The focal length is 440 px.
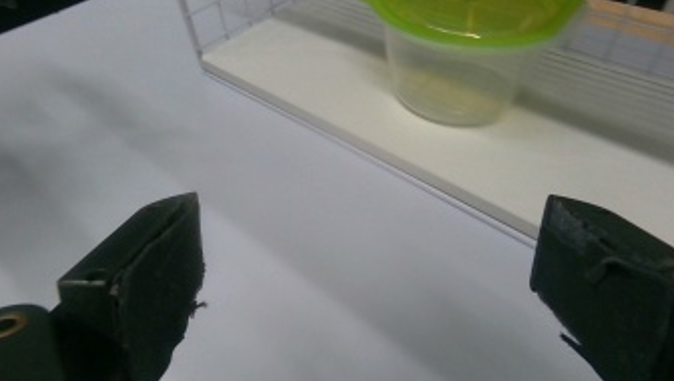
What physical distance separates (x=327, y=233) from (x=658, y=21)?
34.8 cm

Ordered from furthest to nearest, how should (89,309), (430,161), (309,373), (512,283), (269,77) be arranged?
(269,77) → (430,161) → (512,283) → (309,373) → (89,309)

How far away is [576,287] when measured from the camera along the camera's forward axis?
82 millimetres

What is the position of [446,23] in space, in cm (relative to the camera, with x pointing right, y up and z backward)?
(5.4, 8.3, -22.0)

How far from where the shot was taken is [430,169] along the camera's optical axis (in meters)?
0.24

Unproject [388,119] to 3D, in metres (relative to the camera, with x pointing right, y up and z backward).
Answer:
(0.031, 0.043, -0.266)

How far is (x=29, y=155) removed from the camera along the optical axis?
0.930 feet

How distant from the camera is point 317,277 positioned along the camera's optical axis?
0.691 feet

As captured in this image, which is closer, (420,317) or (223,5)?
(420,317)

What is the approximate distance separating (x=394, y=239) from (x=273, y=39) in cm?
19.9

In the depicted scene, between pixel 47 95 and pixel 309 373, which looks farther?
pixel 47 95

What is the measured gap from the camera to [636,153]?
23.5 cm

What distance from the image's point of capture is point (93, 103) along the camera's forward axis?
32.0 centimetres

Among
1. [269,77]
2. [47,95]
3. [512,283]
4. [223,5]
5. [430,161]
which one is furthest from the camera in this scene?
[223,5]

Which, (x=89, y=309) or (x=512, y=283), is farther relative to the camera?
(x=512, y=283)

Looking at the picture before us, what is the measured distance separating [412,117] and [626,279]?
20.5 cm

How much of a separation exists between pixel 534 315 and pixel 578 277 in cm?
12.4

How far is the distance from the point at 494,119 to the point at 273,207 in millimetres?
137

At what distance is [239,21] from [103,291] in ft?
1.24

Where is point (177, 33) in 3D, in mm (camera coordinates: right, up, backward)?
(-142, 140, -386)

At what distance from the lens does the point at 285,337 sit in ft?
0.62

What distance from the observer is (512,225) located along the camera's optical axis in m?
0.22

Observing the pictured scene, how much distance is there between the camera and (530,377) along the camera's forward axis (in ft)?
0.57
